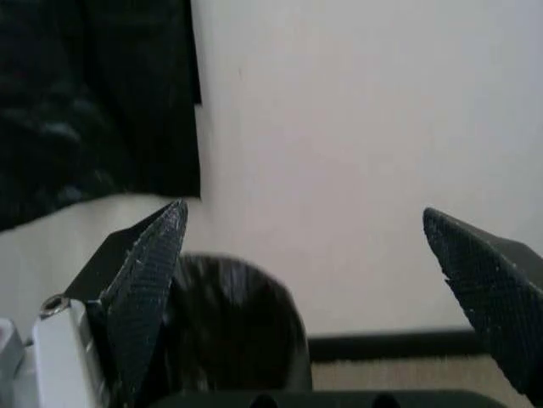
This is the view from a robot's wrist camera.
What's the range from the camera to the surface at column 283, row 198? 47 centimeters
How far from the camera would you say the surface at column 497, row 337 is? 8 centimeters
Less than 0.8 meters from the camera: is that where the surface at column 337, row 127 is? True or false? true
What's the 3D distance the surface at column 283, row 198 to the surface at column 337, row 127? 12 centimeters
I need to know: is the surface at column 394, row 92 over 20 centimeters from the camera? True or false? true
